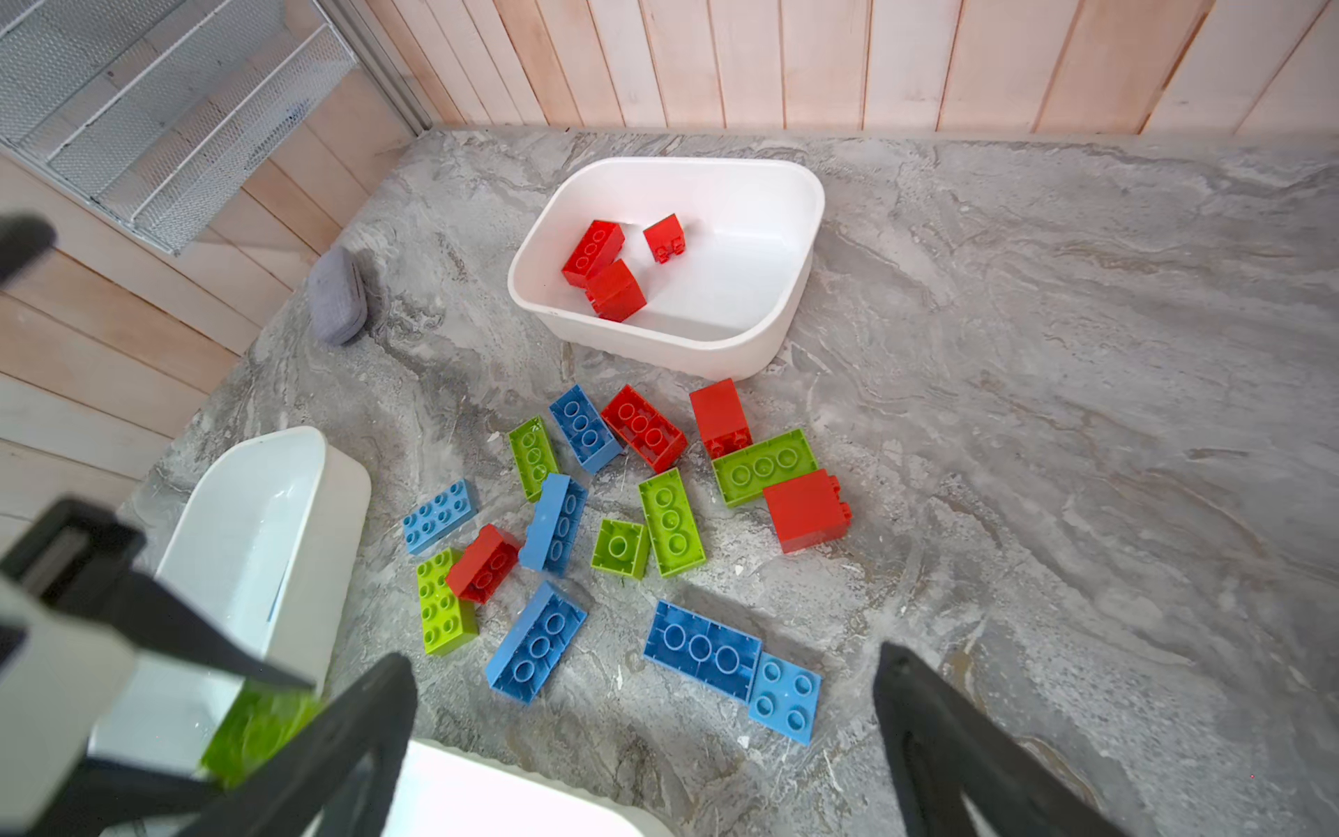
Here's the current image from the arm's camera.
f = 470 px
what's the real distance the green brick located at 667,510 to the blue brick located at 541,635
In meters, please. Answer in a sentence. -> The Euclidean distance from the green brick located at 667,510 to the blue brick located at 541,635 measures 0.111 meters.
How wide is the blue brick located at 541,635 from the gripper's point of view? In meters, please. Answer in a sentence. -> Measured across, the blue brick located at 541,635 comes to 0.038 meters.
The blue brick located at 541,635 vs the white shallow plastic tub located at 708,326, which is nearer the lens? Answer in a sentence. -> Between the blue brick located at 541,635 and the white shallow plastic tub located at 708,326, the one more in the foreground is the blue brick.
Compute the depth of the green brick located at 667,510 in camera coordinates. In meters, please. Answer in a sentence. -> From the lens, the green brick located at 667,510 is about 0.326 meters away.
